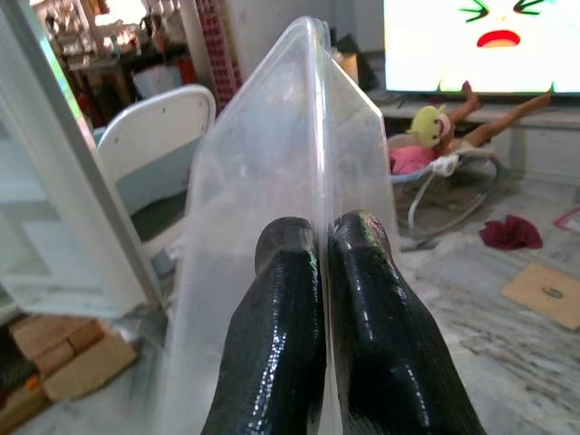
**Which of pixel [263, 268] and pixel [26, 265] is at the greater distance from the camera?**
pixel [26, 265]

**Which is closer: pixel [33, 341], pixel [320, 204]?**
pixel [320, 204]

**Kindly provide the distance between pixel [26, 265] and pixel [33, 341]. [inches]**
8.8

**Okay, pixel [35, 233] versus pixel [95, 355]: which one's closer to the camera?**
pixel [35, 233]

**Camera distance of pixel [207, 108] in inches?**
42.8

